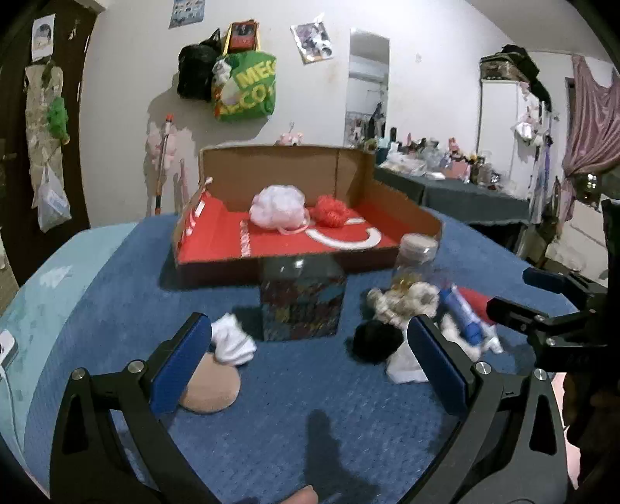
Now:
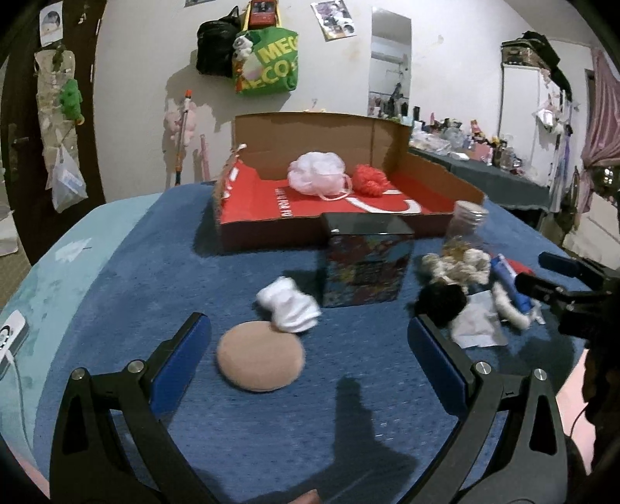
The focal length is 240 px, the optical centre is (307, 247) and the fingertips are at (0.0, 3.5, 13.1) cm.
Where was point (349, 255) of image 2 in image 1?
[280, 298]
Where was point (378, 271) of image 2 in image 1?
[312, 311]
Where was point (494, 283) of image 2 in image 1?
[443, 315]
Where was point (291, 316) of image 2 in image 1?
[228, 350]
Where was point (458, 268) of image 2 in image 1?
[402, 302]
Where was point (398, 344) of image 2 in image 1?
[332, 379]
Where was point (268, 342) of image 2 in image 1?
[211, 372]
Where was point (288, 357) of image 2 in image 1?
[225, 386]
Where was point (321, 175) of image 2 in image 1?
[280, 210]
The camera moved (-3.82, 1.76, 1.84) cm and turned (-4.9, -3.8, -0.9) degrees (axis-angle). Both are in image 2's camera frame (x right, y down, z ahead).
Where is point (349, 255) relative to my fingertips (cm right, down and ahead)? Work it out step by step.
Match in image 1: (280, 298)
Lens distortion: small
Without the rotation = (280, 298) rotated by (4.9, 3.8, 0.9) degrees = (296, 276)
Disparity in x = 296 - 349 = -53 px
Pixels from centre = 296 - 307 = -11 px
Depth = (focal length * move right - pixels from centre * move ahead) / disparity = (240 * (-3.82) - (-11) * 1.84) / (-53) = (-916.8 - (-20.24)) / (-53) = -896.56 / (-53) = 16.9 cm
Right of the camera = (x - centre x) * depth / focal length = (349 - 307) * 16.9 / 240 = 3.0 cm
Down from the camera = (y - centre y) * depth / focal length = (255 - 247) * 16.9 / 240 = 0.6 cm
From the fingertips = (right, down, depth) - fingertips = (3.0, 0.6, 16.9) - (0.0, 3.5, 13.1) = (3.0, -2.9, 3.8) cm
Between the fingers? no
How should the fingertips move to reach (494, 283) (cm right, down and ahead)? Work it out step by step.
Match in image 1: (443, 315)
Lens distortion: too large to triangulate
Depth by eye: about 19.1 cm
Right of the camera: about 19.5 cm
Down from the camera: about 3.8 cm
From the fingertips = (right, down, depth) - fingertips = (19.5, 3.8, 19.1) - (0.0, 3.5, 13.1) = (19.5, 0.3, 6.0) cm
Between the fingers? no
